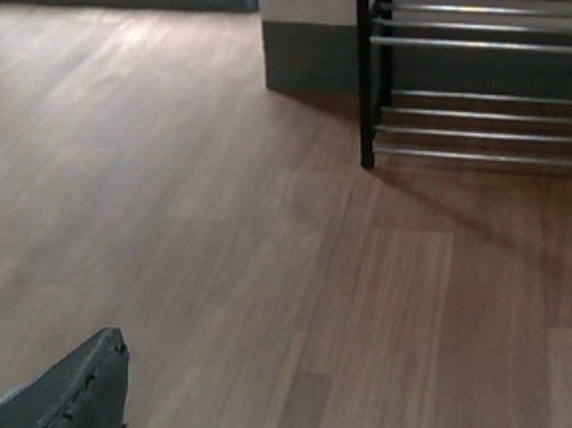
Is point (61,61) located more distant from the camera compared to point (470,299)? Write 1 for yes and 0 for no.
1
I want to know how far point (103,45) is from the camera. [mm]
1498 millimetres
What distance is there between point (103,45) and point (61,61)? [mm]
90 millimetres
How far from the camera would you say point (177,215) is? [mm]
1018 millimetres
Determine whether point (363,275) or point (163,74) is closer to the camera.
point (363,275)
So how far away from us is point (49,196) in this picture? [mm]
1078 millimetres
